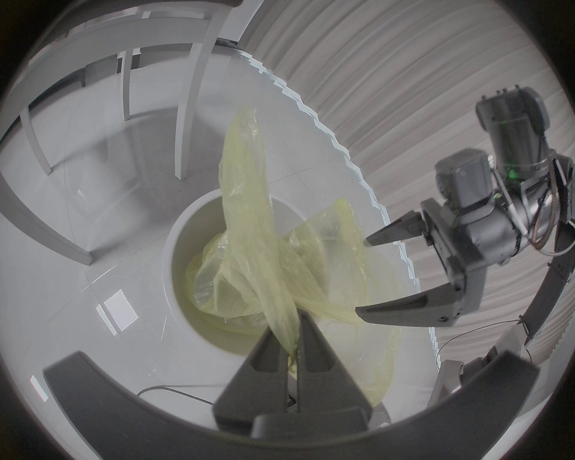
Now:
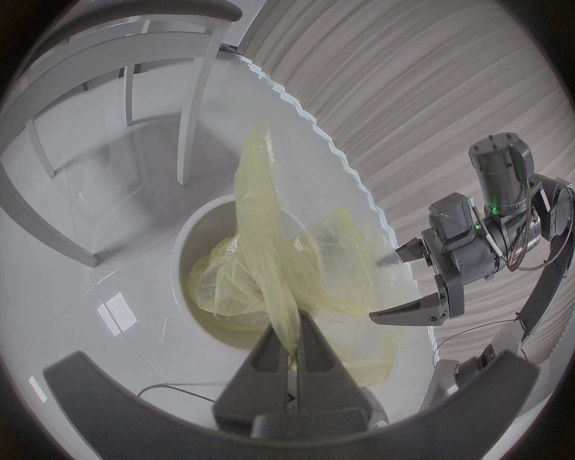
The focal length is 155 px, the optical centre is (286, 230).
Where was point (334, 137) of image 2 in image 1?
[336, 133]
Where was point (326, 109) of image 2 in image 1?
[328, 104]
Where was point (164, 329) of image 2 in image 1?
[161, 328]
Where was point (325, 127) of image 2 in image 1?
[328, 122]
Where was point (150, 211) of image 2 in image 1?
[147, 207]
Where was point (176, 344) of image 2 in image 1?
[174, 344]
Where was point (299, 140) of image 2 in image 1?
[301, 135]
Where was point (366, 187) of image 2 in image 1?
[368, 184]
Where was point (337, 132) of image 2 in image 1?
[340, 128]
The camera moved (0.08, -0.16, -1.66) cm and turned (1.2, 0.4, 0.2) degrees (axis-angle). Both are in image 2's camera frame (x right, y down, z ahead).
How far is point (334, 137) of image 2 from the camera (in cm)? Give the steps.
Same point in image 1: (336, 133)
Lens distortion: too large to triangulate
Estimated depth ≈ 113.8 cm
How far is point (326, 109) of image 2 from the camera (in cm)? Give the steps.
Same point in image 1: (328, 104)
Lens distortion: too large to triangulate
Estimated depth ≈ 104.7 cm
